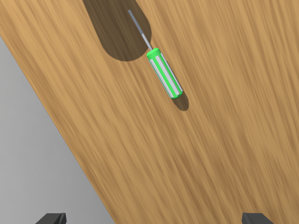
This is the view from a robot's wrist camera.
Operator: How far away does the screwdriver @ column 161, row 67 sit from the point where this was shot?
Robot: 361 mm
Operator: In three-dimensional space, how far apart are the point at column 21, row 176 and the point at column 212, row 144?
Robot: 606 mm
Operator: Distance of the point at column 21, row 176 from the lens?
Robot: 753 mm
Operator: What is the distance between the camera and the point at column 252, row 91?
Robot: 379 mm
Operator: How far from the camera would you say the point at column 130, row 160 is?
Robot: 447 mm
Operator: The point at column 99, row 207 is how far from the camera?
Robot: 1067 mm
